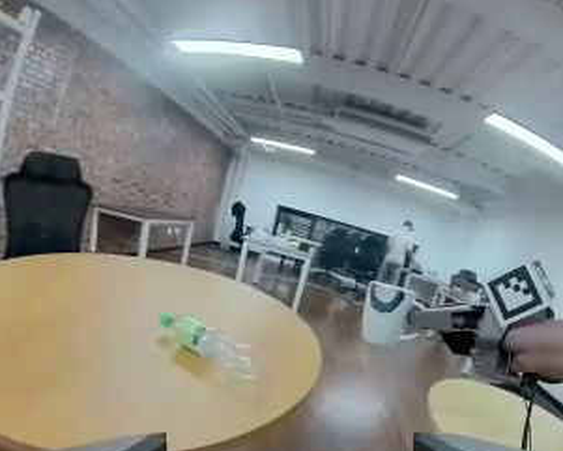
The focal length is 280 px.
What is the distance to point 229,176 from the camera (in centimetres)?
643.7

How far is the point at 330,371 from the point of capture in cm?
196.5

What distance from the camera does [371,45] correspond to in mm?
2682

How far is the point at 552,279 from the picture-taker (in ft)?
9.122

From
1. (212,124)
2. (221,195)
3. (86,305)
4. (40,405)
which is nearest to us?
(40,405)

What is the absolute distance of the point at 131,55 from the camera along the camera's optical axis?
295.9cm

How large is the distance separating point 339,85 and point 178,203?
337.0 cm

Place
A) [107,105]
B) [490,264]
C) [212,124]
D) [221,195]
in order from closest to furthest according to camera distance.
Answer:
[107,105] → [490,264] → [212,124] → [221,195]

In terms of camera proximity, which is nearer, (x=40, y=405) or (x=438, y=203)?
(x=40, y=405)

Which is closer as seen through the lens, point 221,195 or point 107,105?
point 107,105

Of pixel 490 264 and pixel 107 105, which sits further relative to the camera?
pixel 490 264

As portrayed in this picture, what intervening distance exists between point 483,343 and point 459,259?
6.292m

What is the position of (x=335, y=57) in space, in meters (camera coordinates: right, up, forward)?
(0.585, 1.939, 3.103)

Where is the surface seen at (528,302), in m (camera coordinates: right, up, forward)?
(0.288, -0.074, 0.254)

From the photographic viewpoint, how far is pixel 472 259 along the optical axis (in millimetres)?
4995

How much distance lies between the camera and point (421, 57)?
99.63 inches

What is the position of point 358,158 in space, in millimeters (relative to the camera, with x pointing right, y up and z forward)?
(1577, 1444, 5893)

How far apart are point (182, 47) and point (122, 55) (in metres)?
0.950

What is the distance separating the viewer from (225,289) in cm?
100.6

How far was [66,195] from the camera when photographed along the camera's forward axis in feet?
4.720

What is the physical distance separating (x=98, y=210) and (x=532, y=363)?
143.47 inches

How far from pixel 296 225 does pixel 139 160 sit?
3396 mm

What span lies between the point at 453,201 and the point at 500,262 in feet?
5.875
